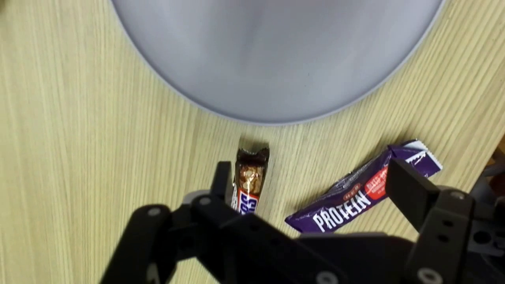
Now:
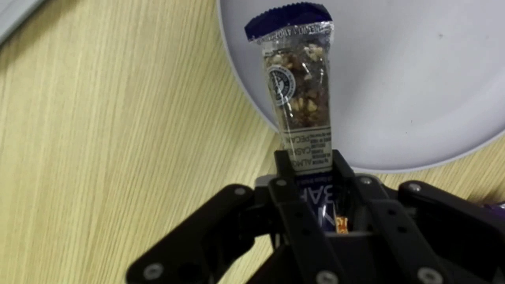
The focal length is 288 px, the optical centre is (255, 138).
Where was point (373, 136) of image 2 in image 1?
[275, 92]
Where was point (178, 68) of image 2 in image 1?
[98, 51]
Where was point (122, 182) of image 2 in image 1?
[80, 151]
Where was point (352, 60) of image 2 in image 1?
[242, 24]
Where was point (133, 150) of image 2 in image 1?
[81, 124]
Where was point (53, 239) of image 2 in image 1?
[42, 201]
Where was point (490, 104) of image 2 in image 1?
[379, 49]
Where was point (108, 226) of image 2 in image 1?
[78, 187]
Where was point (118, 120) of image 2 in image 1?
[63, 101]
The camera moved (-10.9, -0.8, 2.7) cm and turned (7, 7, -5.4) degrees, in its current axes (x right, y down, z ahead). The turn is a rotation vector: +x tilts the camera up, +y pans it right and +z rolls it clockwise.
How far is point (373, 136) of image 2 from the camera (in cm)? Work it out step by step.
Same point in image 1: (275, 92)
Lens distortion: small
Corrected for the turn = (275, 92) rotated by (-7, -7, 5.4) degrees = (242, 128)
Disparity in x = 242 - 373 = -131 px
Pixels from centre = 242 - 255 = -13 px
Depth = (focal length × move right - pixels from centre × move ahead) / disparity = (288 × (-10.9) - (-13) × 2.7) / (-131) = (-3139.2 - (-35.1)) / (-131) = -3104.1 / (-131) = 23.7 cm
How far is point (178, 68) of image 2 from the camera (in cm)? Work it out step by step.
Same point in image 1: (98, 51)
Lens distortion: small
Corrected for the turn = (98, 51) rotated by (-7, -7, 5.4) degrees = (63, 67)
Disparity in x = 63 - 178 = -115 px
Pixels from centre = 63 - 255 = -192 px
Depth = (focal length × move right - pixels from centre × move ahead) / disparity = (288 × (-10.9) - (-192) × 2.7) / (-115) = (-3139.2 - (-518.4)) / (-115) = -2620.8 / (-115) = 22.8 cm
